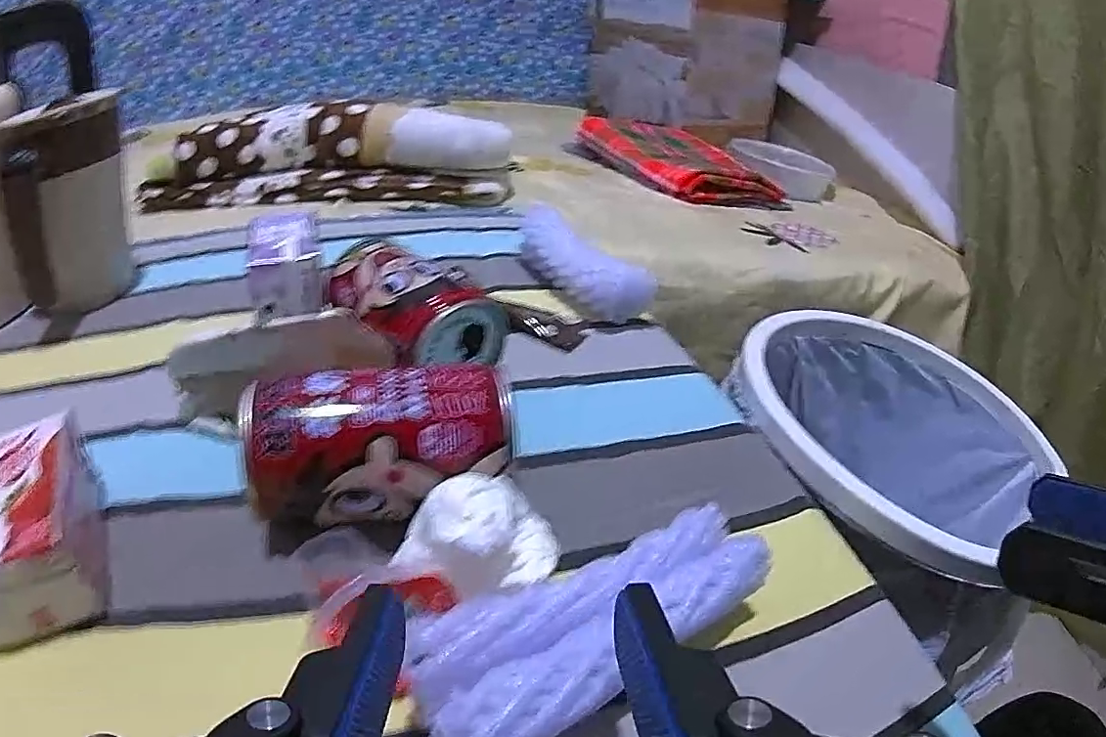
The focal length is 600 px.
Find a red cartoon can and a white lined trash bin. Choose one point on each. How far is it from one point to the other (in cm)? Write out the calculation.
Red cartoon can: pixel (338, 448), depth ≈ 17.4 cm
White lined trash bin: pixel (920, 460), depth ≈ 38.0 cm
Offset in the image plane ≈ 35.8 cm
Depth offset = 38.0 − 17.4 = 20.6 cm
Total distance = √(offset in the image plane² + depth offset²) = √(35.8² + 20.6²) = 41.3 cm
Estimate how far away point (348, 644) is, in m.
0.095
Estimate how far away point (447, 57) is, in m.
1.244
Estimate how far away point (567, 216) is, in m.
0.711
